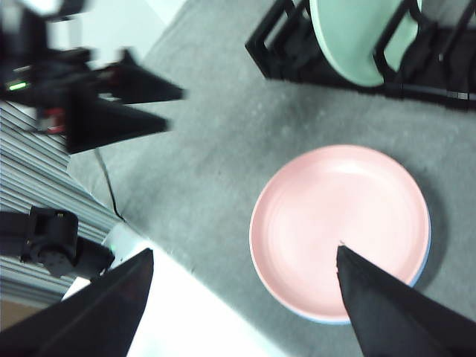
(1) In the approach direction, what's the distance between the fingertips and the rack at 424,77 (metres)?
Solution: Approximately 0.339 metres.
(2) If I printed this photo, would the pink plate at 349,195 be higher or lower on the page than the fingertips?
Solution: Higher.
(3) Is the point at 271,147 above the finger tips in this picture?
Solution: Yes.
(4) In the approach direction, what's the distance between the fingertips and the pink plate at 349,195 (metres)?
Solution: Approximately 0.270 metres.
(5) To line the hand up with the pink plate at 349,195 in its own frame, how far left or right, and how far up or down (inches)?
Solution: 5.1 inches right, 3.8 inches down.
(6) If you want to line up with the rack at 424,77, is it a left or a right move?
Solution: Right.
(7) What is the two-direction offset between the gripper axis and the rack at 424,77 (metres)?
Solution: 0.228 metres right, 0.036 metres up.
